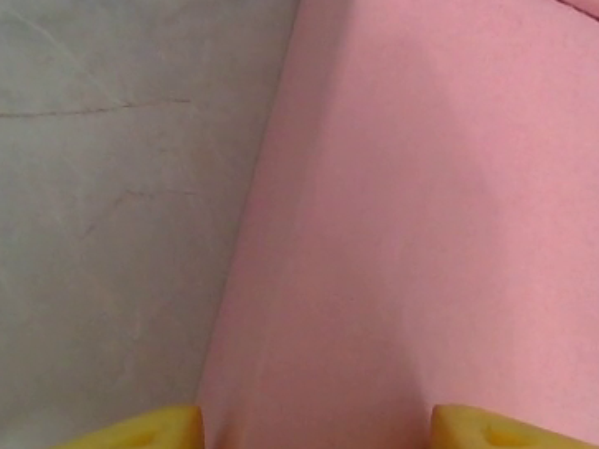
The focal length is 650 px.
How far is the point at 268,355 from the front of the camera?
8.3 cm

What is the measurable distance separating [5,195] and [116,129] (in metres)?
0.020

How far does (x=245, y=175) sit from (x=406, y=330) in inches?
1.82

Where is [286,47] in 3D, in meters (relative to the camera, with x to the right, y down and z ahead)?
(-0.003, -0.034, 0.124)

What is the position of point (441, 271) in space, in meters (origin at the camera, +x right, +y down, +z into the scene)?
(0.020, 0.007, 0.093)

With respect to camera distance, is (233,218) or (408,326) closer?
(408,326)

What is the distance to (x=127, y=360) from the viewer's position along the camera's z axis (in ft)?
0.364

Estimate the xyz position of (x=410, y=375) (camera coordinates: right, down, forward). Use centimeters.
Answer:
(1.5, 2.1, 9.1)

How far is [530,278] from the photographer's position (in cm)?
10.0

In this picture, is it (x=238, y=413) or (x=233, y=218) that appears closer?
(x=238, y=413)

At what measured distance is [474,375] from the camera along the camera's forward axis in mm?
96

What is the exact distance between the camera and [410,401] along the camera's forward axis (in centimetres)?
9.1

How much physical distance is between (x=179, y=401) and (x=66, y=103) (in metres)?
0.056

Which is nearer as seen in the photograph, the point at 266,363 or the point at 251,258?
the point at 266,363

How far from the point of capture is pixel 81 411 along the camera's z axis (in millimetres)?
107

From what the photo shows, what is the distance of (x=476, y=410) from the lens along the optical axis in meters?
0.087

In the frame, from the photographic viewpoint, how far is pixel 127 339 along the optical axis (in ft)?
0.363

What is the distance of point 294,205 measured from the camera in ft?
0.287

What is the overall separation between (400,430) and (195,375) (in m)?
0.044
